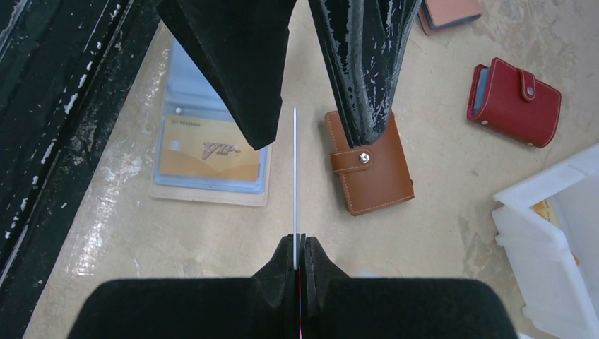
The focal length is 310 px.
Q: The card holder @ [514, 104] is fixed in place; which horizontal direction should the brown snap wallet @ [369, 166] be shifted to reach it?
A: Right.
Q: Is the card holder @ [514, 104] wider than a width of 0.1 metres? Write 1 for yes and 0 for no.
A: 0
Q: To land on the card holder @ [514, 104], should the brown snap wallet move up or down on screen?
A: Up.
